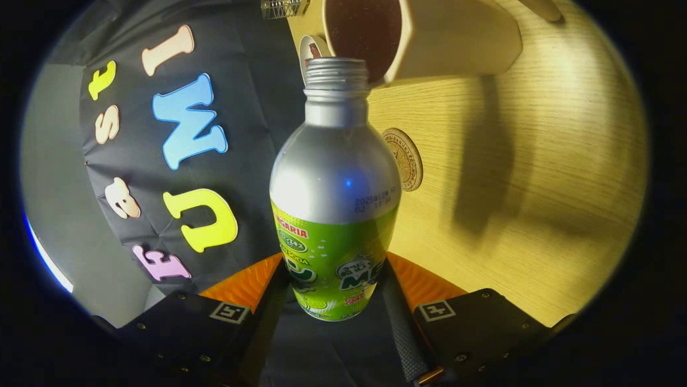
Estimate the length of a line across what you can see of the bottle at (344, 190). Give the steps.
True size ~ 5.9 cm
Edges: (271, 172), (399, 205)
Size in pixels = sqrt((399 - 271)**2 + (205 - 172)**2) = 132 px
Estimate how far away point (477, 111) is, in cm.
13.9
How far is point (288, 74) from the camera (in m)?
0.680
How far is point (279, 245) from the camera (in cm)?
81.9
